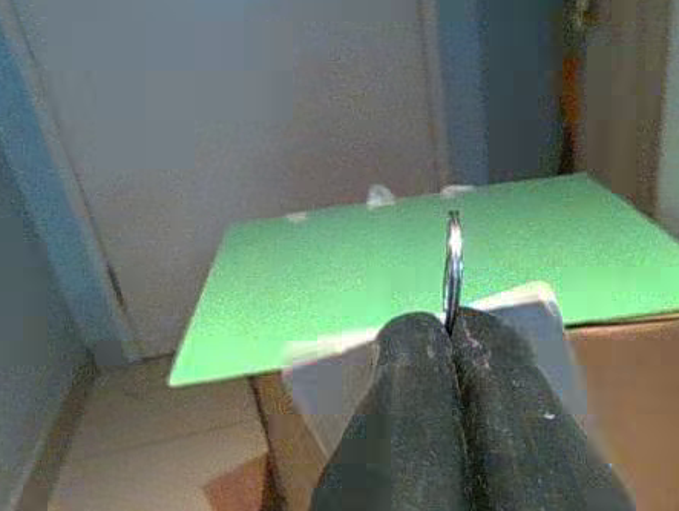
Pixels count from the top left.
Along the viewing direction, how far away is pixel <636, 220>?
a. 81 cm b. 120 cm
-> a
I'd like the distance from the camera to pixel <552, 246>.
a. 159 cm b. 78 cm
-> b
how far is pixel <509, 249> from pixel <431, 319> in real life
a. 46 cm b. 72 cm
-> b
